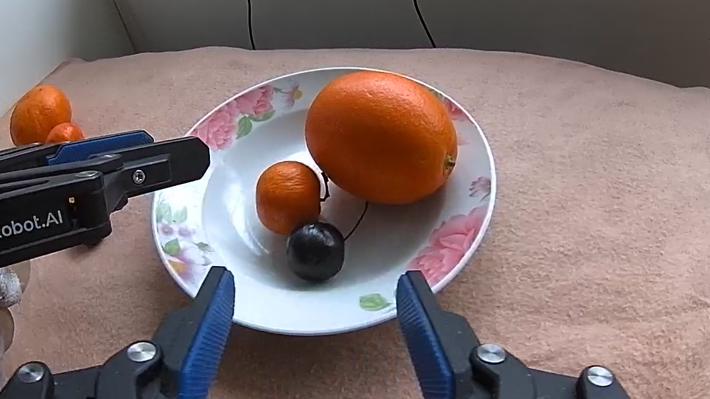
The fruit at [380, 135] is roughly 7 centimeters across.
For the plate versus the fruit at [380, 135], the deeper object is the plate.
